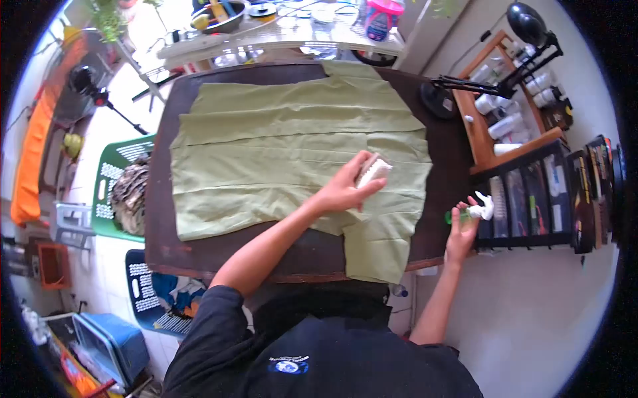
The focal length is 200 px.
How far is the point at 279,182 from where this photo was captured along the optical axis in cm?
44.7

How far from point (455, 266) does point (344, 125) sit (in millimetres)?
441

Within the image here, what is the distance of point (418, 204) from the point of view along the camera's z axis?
0.447 meters

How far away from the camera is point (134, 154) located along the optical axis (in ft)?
2.226

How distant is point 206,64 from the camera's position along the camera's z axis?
649 mm

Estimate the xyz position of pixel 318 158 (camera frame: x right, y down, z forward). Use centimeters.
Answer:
(1.4, -8.7, 46.9)

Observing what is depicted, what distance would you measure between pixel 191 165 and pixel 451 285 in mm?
698

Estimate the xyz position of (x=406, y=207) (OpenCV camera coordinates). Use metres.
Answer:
(0.221, 0.027, 0.442)

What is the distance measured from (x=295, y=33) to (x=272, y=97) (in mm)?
243

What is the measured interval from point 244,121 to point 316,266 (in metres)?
0.388

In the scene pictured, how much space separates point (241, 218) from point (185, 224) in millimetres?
142

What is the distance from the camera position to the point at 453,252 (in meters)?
0.367

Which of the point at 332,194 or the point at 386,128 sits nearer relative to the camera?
the point at 332,194

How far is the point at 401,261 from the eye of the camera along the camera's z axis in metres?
0.433

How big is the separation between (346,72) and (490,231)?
60.4 cm

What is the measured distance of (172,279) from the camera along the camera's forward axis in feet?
2.641

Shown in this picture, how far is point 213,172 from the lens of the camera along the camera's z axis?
1.451ft

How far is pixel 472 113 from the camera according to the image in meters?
0.438

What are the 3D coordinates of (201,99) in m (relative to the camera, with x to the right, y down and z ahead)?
(-0.308, -0.269, 0.457)
